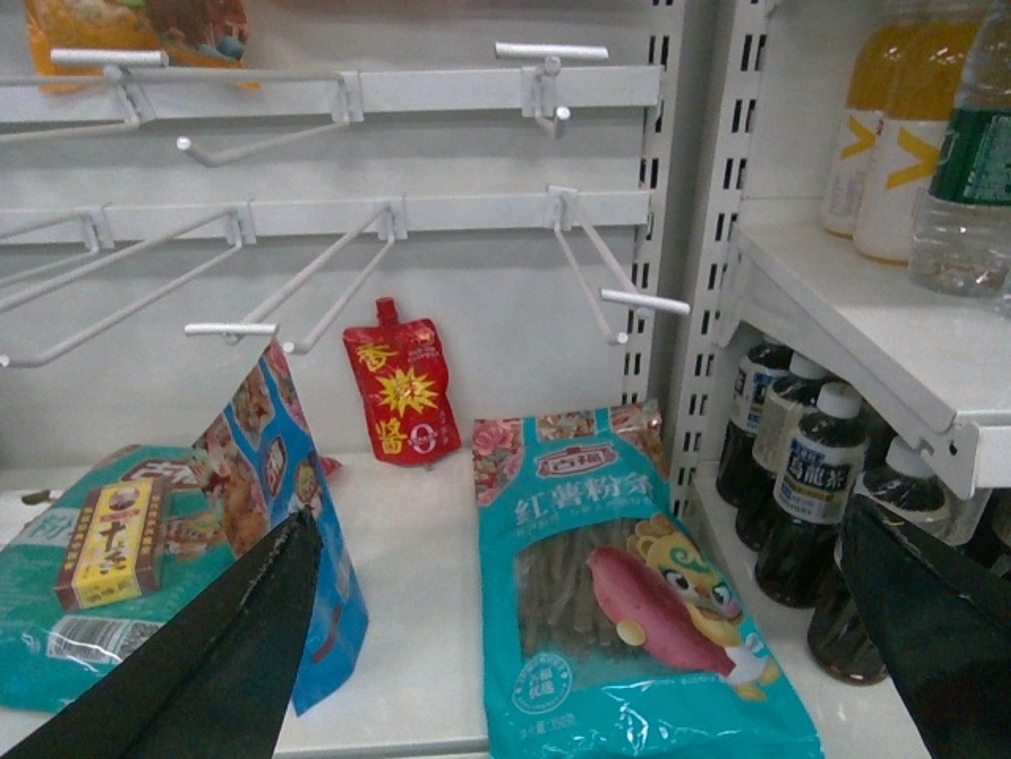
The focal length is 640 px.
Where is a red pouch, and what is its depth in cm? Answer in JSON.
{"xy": [402, 389], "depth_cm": 64.3}
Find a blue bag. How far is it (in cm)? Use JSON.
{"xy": [334, 589], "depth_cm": 44.2}
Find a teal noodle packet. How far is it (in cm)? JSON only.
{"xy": [626, 600], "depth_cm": 44.5}
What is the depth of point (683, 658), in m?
0.410
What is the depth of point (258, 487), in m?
0.355
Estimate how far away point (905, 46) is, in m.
0.444
